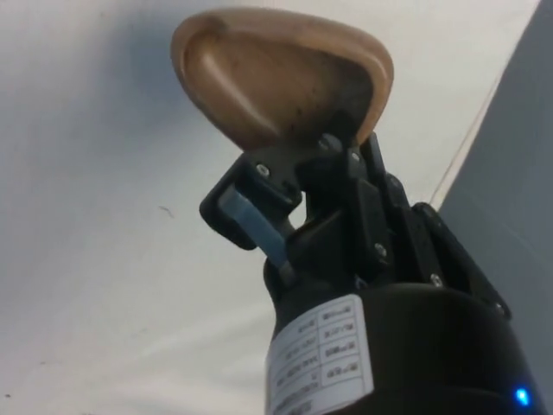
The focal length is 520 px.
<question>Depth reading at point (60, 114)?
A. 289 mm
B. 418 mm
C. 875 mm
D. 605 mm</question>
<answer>A</answer>
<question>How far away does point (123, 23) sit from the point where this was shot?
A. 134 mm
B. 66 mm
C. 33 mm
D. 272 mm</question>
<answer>D</answer>
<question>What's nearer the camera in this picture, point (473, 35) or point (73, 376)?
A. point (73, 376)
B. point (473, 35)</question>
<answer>B</answer>
